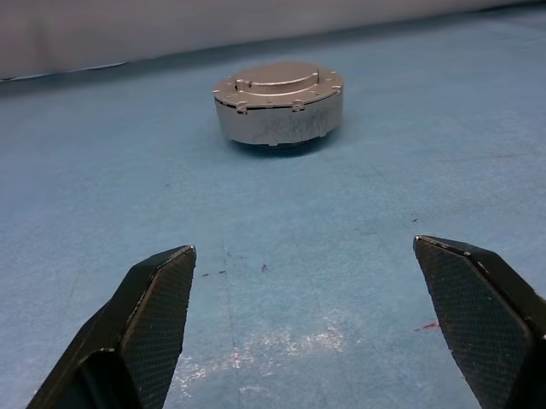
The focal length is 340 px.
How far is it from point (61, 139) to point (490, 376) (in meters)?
0.394

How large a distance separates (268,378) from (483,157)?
20.5 centimetres

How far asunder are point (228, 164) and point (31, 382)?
17.5cm

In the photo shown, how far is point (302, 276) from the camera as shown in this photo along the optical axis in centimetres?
17.3

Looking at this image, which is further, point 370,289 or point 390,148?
point 390,148

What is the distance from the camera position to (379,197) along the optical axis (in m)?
0.210

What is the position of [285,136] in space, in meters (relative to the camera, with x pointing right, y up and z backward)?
(0.008, 0.055, -0.256)

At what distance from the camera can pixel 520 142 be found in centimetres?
23.7

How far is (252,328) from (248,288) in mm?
23

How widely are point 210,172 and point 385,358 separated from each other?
0.576 ft

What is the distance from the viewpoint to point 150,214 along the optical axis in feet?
0.742

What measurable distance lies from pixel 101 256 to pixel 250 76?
17.4cm

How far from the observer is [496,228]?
18.0cm

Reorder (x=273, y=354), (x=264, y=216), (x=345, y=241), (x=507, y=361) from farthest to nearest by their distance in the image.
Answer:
(x=264, y=216), (x=345, y=241), (x=273, y=354), (x=507, y=361)

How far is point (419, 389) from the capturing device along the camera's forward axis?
4.94 inches

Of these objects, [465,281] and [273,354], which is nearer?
[465,281]

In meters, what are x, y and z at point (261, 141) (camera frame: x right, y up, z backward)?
(-0.010, 0.052, -0.260)

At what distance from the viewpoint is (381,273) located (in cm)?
16.7

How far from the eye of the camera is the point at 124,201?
24.1cm

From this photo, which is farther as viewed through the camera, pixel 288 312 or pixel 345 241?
pixel 345 241

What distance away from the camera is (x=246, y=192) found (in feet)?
0.759

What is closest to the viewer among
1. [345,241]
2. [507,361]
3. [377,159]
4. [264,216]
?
[507,361]

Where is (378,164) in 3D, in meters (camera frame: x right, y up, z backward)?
(0.073, 0.031, -0.237)
